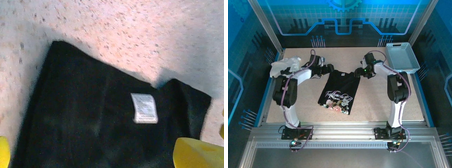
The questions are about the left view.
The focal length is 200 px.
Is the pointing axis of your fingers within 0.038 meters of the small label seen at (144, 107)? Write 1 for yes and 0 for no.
0

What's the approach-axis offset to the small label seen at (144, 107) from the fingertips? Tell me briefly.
Looks like 0.093 meters.

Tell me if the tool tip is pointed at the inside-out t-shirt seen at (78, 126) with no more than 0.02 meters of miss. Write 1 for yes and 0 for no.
0

